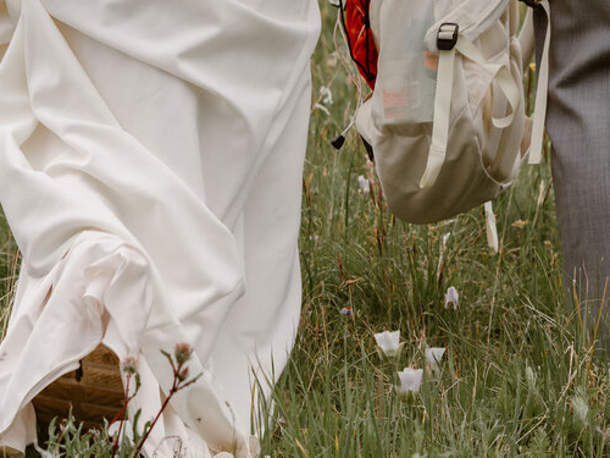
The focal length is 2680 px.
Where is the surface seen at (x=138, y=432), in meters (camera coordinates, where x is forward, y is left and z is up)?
(4.34, 0.27, -0.33)

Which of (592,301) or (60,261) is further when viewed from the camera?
(592,301)

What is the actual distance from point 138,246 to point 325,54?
5.13 m

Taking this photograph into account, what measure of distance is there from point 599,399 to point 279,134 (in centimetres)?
81

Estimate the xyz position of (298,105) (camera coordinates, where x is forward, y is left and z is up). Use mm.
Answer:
(5226, 13, 240)

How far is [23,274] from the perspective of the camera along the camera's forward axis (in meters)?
4.78

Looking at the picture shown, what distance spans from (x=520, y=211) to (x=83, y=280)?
302 cm

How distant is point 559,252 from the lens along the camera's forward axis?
668cm

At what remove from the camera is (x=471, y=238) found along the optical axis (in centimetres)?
671

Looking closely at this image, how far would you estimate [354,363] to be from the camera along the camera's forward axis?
18.0ft

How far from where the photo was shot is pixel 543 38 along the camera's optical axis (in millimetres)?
5641

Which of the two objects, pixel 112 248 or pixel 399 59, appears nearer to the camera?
pixel 112 248

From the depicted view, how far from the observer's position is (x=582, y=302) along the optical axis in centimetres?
542

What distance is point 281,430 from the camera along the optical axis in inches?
181

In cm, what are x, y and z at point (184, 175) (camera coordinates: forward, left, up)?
(472, 21, 9)

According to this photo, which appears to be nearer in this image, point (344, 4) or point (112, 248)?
point (112, 248)

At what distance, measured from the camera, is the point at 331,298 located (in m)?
6.19

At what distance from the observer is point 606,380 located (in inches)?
194

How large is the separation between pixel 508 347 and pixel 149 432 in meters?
1.61

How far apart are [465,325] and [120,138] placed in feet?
4.81

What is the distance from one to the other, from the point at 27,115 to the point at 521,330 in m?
1.37
